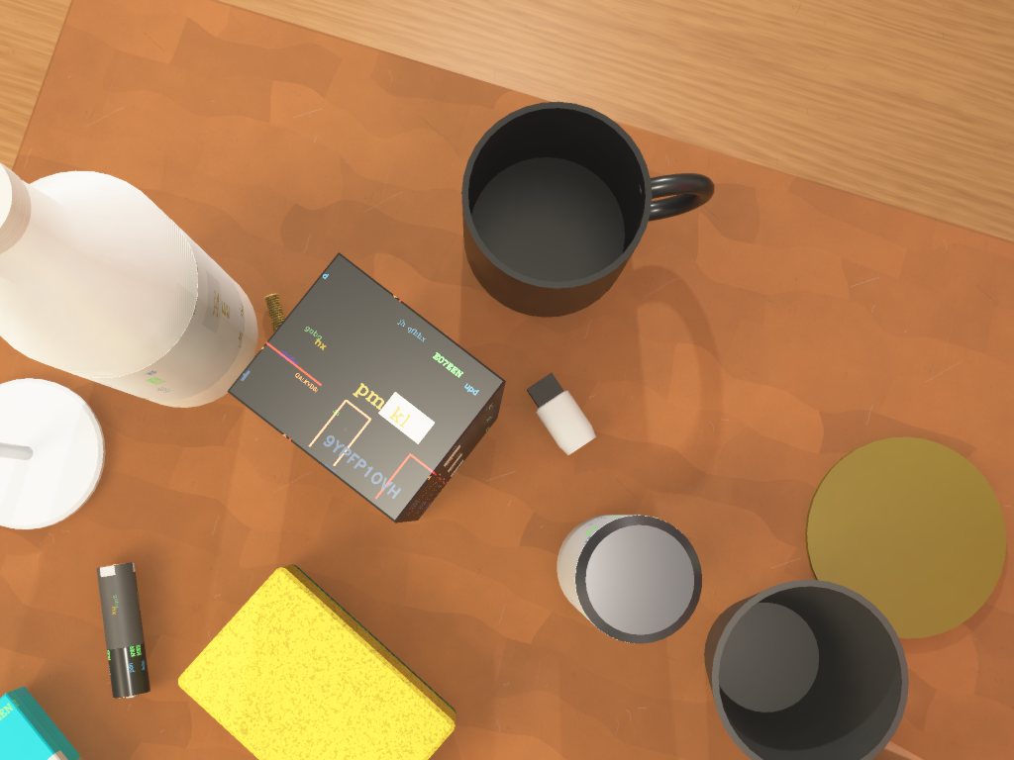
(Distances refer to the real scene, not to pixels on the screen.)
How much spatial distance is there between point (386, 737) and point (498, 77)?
101.0cm

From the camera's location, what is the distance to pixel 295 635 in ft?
2.081

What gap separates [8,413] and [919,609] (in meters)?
0.475

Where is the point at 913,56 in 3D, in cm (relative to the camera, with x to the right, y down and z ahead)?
(46.3, -36.9, 151.4)

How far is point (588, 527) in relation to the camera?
1.981 feet

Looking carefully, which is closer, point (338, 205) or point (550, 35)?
point (338, 205)

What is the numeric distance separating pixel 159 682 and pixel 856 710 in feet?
1.122

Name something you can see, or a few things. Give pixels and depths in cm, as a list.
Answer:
- battery (123, 630): 65.5 cm
- mug (561, 207): 69.6 cm

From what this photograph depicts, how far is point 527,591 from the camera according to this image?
0.679m

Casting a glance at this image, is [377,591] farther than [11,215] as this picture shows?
Yes

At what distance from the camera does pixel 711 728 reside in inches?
26.56

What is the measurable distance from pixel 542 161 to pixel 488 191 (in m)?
0.032

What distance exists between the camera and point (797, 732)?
63.6cm

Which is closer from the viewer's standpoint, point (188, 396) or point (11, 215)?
point (11, 215)

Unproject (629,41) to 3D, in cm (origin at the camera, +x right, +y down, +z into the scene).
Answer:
(13.9, -38.5, 150.8)

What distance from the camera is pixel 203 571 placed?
2.220ft

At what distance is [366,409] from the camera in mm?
492

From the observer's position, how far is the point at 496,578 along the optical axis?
2.230 ft
